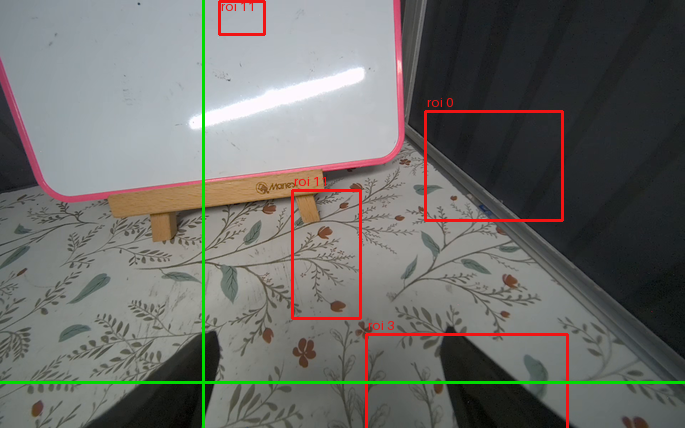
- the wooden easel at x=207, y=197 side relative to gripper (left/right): Left
